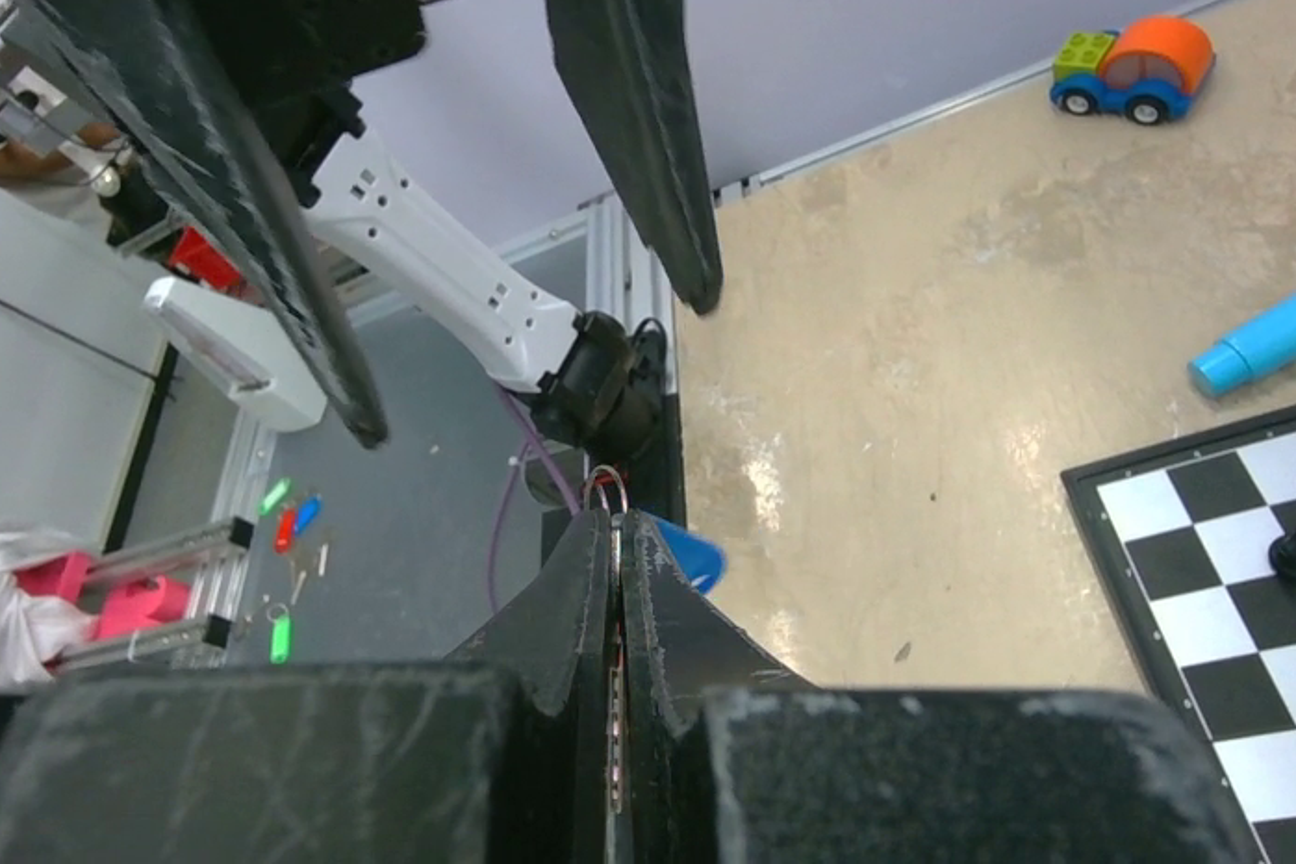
Do you know how wide the toy car seen at 1137,71 is?
(A) 6 cm
(B) 4 cm
-> A
From where this photo was taken, how far away is the toy car seen at 1137,71?
(A) 121 cm
(B) 259 cm
(C) 56 cm
(D) 558 cm
-> C
